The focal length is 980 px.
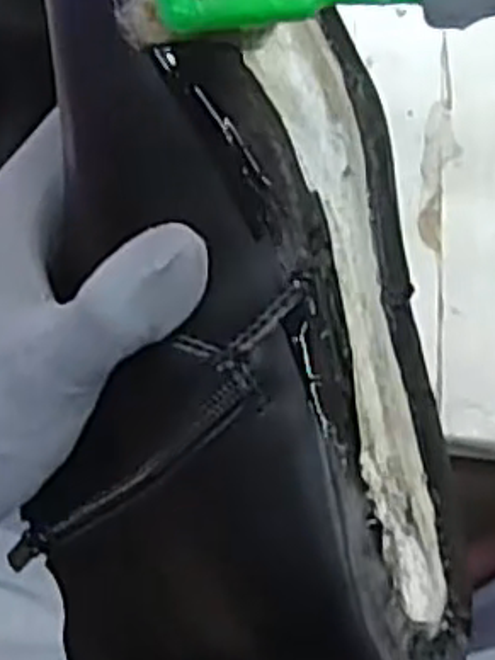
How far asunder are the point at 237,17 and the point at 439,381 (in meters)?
0.296

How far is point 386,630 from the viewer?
0.252 meters

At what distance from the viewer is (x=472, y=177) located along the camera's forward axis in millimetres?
495

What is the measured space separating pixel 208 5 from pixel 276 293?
71 millimetres

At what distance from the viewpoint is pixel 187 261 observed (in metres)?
0.233

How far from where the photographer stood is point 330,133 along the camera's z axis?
0.259m

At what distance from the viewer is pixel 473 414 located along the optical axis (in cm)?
48.0

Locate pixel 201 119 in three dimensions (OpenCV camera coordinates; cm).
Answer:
(-1.1, -5.0, 22.9)

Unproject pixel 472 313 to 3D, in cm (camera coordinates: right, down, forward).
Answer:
(10.9, -0.9, 48.5)

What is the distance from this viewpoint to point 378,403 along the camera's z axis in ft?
0.863

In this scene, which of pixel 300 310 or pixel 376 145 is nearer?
pixel 300 310

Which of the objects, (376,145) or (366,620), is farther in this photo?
(376,145)

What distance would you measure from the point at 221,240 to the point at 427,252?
0.268 meters

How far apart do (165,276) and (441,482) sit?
0.339 ft

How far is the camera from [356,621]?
250 mm

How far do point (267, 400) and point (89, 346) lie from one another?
4.6 centimetres

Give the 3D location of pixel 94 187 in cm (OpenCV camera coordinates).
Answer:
(-4.0, -3.7, 25.4)

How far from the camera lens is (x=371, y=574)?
25.0 cm

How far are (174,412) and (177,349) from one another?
0.060 feet

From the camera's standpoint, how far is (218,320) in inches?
9.62
